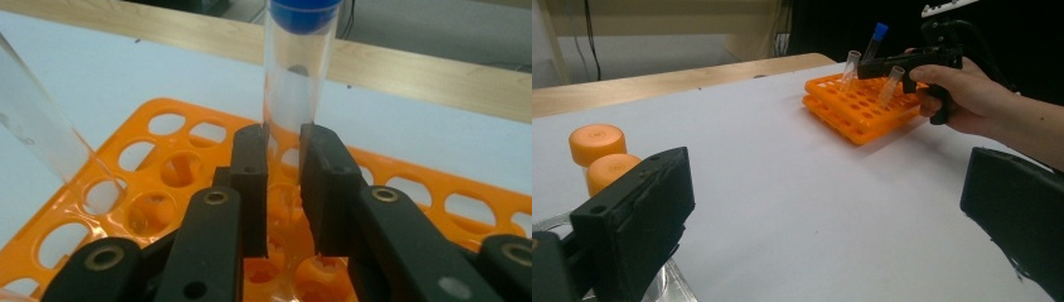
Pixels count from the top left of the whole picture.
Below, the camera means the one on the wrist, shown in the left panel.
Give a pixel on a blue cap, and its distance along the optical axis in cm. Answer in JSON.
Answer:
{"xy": [304, 9], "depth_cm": 5.2}

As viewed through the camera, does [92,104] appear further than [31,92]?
Yes

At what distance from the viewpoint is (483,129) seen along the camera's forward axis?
211mm

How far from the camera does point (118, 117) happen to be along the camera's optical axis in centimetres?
22.2

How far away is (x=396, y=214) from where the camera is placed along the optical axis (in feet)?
0.22

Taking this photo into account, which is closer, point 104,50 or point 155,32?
point 104,50

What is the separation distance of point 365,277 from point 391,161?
0.227 feet

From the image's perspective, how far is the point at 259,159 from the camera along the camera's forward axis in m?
0.08

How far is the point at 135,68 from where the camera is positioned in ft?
0.86

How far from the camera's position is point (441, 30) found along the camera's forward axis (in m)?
1.58

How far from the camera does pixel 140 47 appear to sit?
0.28 meters

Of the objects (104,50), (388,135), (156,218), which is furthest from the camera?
(104,50)

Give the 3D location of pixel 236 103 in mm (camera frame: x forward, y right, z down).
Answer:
(230, -22, -36)

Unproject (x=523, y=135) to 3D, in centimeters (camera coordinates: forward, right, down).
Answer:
(20.7, 17.4, -1.0)

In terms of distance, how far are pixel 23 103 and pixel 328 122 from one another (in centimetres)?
17.2

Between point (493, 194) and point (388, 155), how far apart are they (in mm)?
78

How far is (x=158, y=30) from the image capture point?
0.34m

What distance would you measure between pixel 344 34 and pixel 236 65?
4.301 feet
